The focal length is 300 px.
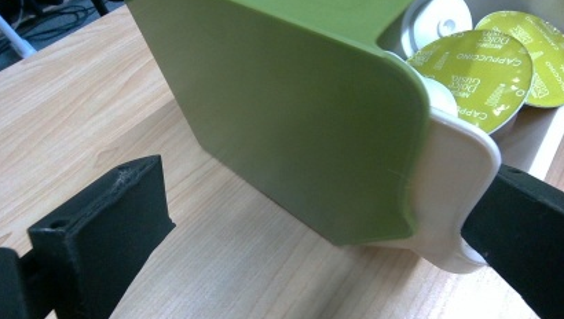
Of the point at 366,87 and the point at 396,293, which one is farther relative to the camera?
the point at 396,293

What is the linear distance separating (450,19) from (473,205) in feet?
0.406

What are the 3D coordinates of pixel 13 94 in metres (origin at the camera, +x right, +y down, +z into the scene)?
(-0.251, -0.061, 0.278)

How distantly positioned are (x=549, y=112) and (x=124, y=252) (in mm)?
187

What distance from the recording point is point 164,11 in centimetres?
11.4

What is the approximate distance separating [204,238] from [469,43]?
0.575 ft

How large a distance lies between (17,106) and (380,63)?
0.331 meters

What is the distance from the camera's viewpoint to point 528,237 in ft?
0.212

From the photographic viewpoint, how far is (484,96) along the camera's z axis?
13.4 cm

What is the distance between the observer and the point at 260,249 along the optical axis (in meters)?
0.173

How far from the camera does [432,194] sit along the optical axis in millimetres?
80

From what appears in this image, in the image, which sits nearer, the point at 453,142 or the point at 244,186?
the point at 453,142

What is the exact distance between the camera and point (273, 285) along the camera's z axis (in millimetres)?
162

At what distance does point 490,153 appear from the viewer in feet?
0.212

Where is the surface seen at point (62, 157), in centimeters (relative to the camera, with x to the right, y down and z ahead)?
(-16.8, -0.2, 22.7)

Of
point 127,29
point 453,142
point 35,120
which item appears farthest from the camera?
point 127,29

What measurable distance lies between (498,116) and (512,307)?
0.095m

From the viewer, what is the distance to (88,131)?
0.791 feet

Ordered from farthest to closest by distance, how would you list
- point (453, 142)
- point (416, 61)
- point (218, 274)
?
point (218, 274) → point (416, 61) → point (453, 142)

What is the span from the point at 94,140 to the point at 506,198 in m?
0.260

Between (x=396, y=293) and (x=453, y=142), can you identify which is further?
(x=396, y=293)

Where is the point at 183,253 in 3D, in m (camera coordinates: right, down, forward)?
(-0.058, 0.056, 0.176)

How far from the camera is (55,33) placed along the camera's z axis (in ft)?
4.890
